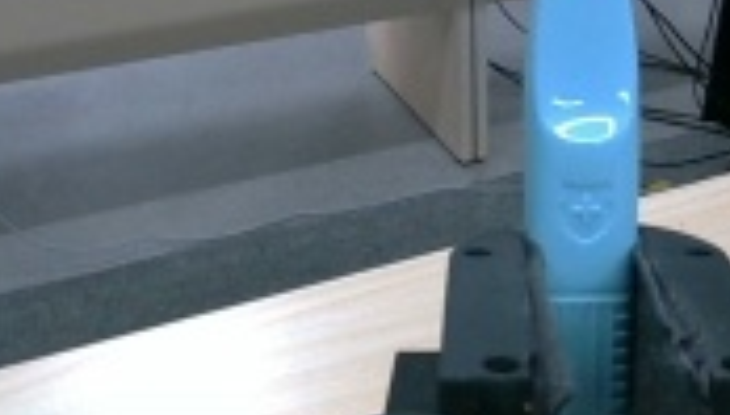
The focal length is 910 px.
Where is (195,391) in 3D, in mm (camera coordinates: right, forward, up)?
(-66, 374, -74)

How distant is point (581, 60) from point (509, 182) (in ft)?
5.646

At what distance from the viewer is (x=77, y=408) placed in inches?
14.63

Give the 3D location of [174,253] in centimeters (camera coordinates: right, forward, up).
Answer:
(-32.2, 164.6, -8.2)

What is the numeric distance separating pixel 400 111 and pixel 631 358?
2021mm

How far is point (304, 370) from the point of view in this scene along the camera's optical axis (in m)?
0.378

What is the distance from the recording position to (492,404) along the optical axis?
2.87 inches

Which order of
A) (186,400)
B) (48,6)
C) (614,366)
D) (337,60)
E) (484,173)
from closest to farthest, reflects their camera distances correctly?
(614,366) → (186,400) → (48,6) → (484,173) → (337,60)

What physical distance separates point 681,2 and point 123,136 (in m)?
1.375

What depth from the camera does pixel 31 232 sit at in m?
1.731

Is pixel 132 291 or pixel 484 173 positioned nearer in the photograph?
pixel 132 291

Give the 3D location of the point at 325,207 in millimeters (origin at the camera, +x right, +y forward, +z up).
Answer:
(-68, 1757, -1)

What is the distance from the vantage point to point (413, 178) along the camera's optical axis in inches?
72.21

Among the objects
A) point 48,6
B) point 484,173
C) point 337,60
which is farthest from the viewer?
point 337,60

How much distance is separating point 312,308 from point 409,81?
168.3 centimetres

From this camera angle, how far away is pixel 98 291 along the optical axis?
156.1cm

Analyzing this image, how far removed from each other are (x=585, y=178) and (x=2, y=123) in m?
2.186

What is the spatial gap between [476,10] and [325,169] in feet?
1.442

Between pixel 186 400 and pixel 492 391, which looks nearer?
pixel 492 391

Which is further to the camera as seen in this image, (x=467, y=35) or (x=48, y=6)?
(x=467, y=35)

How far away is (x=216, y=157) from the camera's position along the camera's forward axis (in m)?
1.941

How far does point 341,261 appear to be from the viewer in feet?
5.249

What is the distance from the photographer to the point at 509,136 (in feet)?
6.423
